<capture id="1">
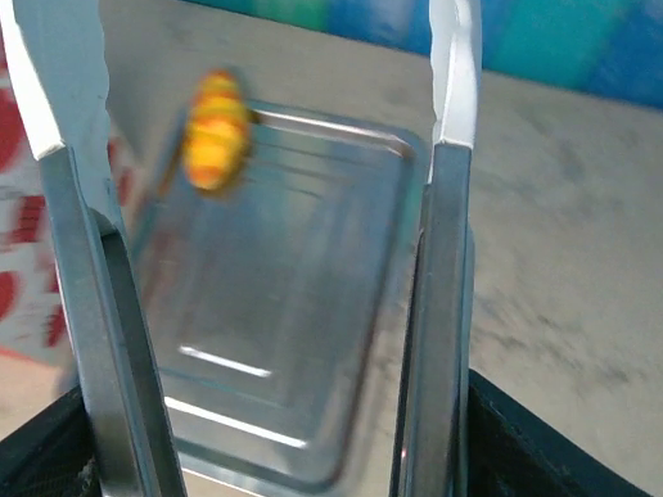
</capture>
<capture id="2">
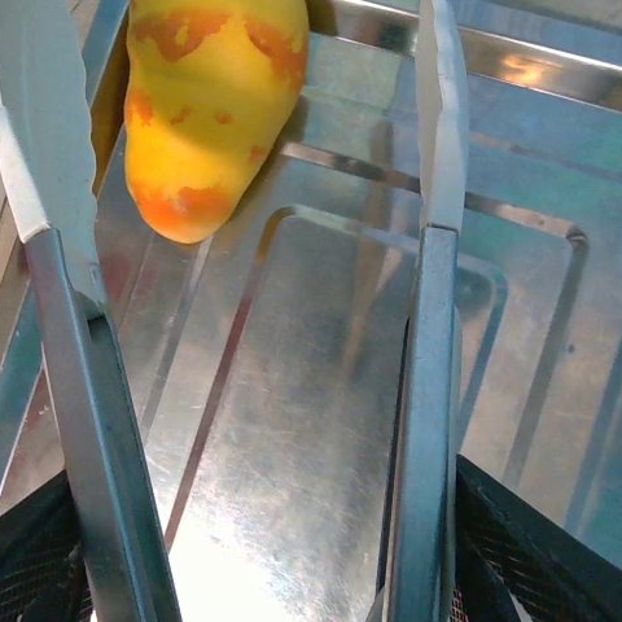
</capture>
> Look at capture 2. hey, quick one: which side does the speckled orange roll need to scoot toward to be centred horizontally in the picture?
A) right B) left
A
